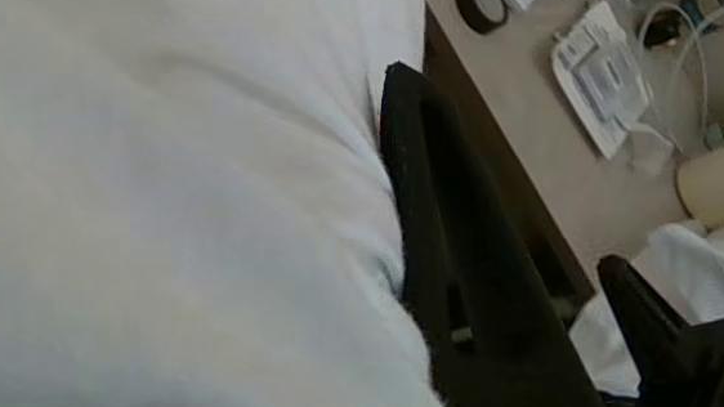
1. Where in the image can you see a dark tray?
I'd need a view that shows the dark tray, and this one doesn't.
2. From the camera, how far is the beige bedside table at (514, 86) (centimeters)? Round it. Reply in plain English.
The range from the camera to the beige bedside table at (514, 86) is 78 cm.
